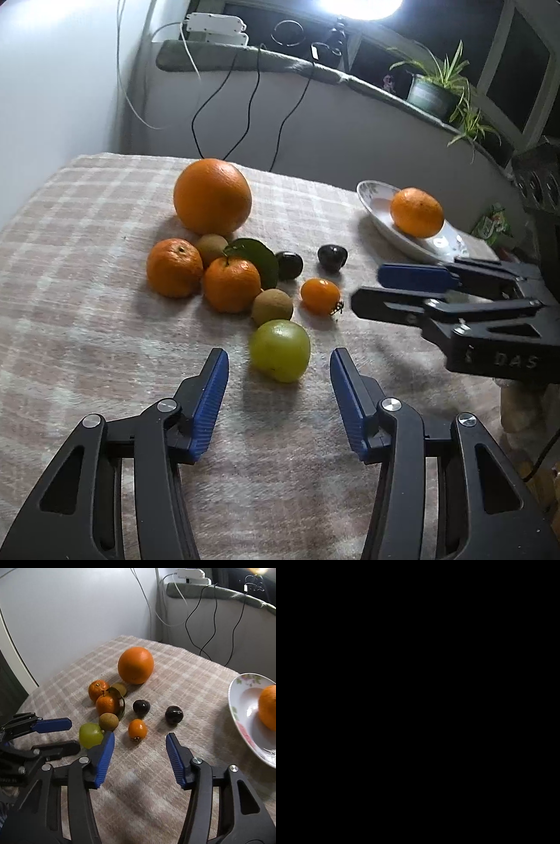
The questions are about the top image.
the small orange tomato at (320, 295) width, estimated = 0.029 m
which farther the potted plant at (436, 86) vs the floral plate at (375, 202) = the potted plant
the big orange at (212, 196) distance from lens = 0.187 m
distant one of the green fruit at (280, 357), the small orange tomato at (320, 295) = the small orange tomato
